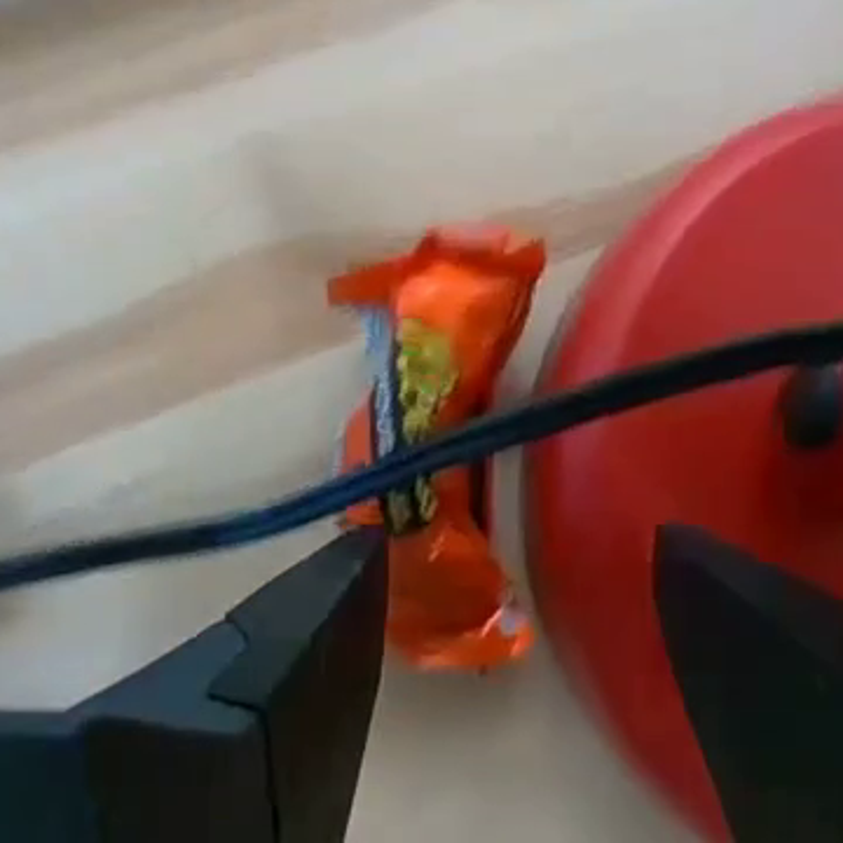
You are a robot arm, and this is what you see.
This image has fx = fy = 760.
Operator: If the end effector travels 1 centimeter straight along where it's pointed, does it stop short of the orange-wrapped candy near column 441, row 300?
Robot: yes
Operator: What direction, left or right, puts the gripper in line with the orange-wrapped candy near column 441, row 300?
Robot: left
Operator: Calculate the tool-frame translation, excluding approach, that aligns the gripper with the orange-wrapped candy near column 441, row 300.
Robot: left by 14 mm / up by 33 mm
